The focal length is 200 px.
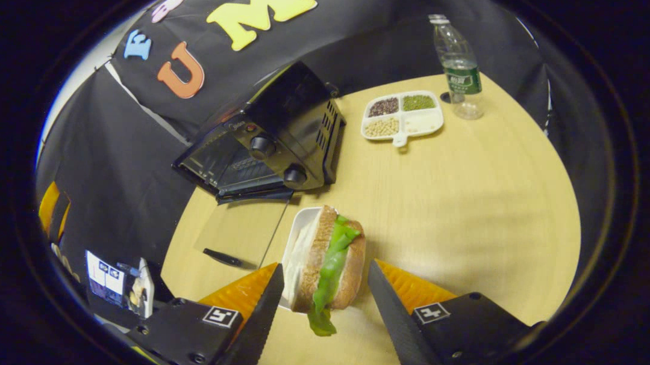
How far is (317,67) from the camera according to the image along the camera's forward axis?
1.702 feet

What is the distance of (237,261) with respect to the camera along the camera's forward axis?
0.269m

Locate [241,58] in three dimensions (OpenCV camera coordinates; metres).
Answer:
(-0.284, -0.497, 0.493)

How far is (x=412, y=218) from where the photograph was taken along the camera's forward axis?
0.214 m

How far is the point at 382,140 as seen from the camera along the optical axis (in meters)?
0.322

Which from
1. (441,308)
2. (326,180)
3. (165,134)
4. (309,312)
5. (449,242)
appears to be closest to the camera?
(441,308)

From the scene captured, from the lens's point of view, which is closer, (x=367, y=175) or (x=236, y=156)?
(x=367, y=175)

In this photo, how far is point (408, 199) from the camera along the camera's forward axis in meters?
0.233

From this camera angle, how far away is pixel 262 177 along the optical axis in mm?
407

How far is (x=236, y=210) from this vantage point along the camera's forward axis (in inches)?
17.29

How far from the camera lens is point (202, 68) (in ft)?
1.769

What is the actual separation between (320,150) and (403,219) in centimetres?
17.0

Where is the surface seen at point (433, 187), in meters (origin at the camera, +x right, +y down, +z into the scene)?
(0.140, 0.006, 0.223)

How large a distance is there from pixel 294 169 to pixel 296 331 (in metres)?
0.260

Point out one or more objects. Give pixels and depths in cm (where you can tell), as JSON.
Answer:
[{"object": "sandwich", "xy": [326, 259]}, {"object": "open oven", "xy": [258, 142], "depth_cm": 22.6}]

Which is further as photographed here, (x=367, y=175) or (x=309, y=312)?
(x=367, y=175)

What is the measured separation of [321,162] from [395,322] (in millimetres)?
259

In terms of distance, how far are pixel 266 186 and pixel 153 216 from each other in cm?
107.1
